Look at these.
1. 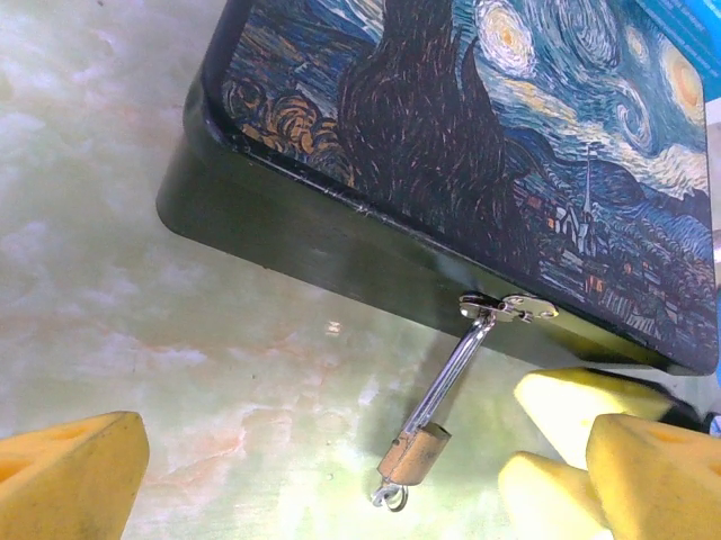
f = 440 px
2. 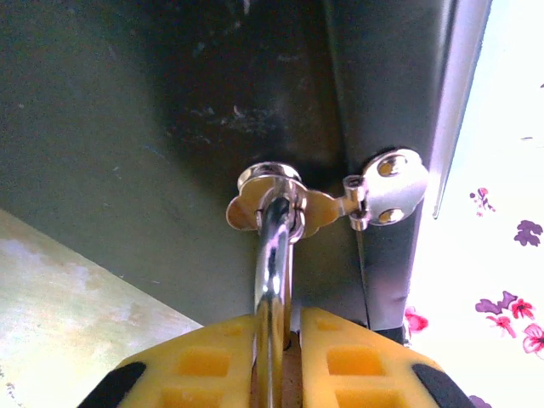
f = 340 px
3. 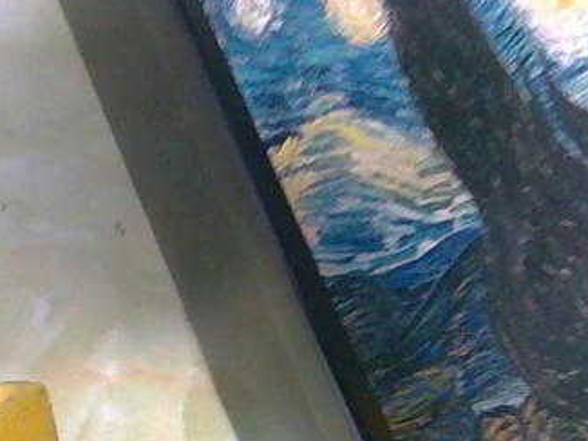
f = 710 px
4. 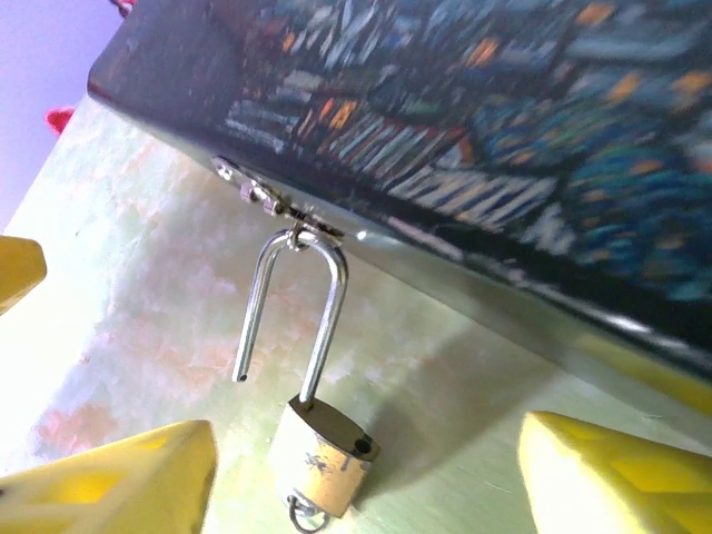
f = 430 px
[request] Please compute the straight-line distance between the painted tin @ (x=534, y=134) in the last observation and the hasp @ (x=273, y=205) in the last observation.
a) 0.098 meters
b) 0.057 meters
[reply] b
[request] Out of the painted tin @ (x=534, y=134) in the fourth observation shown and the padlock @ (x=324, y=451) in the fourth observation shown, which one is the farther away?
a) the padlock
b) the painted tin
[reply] a
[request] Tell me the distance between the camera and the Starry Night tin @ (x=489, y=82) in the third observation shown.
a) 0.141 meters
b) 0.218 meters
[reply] a
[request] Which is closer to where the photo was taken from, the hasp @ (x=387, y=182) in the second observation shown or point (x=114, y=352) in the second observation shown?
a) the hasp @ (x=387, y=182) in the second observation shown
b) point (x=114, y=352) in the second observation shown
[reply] a
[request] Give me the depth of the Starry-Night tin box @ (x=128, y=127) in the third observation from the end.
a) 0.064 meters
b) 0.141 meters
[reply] a
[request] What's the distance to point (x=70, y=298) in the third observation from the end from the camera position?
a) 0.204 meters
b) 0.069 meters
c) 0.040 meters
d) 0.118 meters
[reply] d
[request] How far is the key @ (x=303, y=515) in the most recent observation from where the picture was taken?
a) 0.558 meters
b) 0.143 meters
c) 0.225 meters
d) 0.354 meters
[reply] b
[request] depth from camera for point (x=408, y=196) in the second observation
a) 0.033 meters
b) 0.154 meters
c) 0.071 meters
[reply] c
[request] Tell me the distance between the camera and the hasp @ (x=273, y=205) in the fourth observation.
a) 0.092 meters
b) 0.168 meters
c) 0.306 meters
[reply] a
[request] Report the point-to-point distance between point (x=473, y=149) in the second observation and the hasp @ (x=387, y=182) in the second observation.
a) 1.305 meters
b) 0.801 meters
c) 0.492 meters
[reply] b
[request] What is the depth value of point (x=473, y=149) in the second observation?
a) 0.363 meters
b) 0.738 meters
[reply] b
